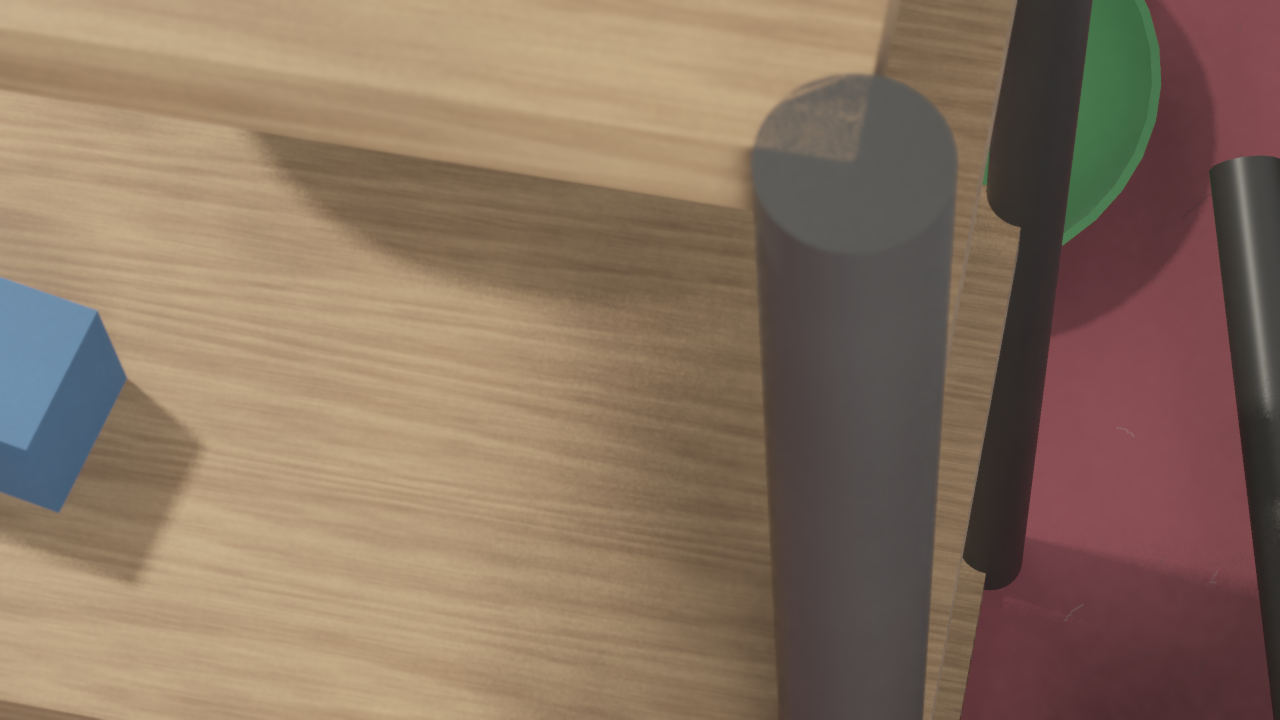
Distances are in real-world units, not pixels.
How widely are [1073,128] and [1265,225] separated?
0.169 m

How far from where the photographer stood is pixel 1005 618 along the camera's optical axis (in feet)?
3.549

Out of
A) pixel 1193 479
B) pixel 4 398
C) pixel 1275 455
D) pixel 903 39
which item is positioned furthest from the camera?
pixel 1193 479

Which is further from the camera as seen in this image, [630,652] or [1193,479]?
[1193,479]

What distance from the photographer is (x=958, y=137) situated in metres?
0.610

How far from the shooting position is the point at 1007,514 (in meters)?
1.032

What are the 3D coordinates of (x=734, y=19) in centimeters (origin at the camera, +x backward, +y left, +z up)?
(-35.2, -1.0, 3.5)

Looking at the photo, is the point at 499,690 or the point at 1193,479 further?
the point at 1193,479

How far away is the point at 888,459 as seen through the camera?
0.387 meters

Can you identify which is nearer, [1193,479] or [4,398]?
[4,398]

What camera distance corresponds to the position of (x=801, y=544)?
413 millimetres

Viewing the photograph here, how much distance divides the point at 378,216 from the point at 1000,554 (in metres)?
0.485

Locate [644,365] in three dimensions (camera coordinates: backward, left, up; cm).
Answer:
(-59.4, -0.1, -0.1)

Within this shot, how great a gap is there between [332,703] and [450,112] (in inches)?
9.26

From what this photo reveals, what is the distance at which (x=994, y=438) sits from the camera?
98.2 cm

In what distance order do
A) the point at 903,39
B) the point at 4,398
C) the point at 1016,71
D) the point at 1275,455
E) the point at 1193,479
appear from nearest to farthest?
the point at 4,398 < the point at 903,39 < the point at 1016,71 < the point at 1275,455 < the point at 1193,479

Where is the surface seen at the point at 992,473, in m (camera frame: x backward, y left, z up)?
(-1.004, -0.104, -0.033)

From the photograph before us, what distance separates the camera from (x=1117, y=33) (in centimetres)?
113.9

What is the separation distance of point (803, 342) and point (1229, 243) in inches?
25.20

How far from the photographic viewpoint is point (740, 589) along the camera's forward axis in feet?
1.887

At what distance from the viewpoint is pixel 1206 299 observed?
112.6cm

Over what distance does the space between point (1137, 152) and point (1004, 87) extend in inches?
11.97

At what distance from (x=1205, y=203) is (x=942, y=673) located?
196 mm
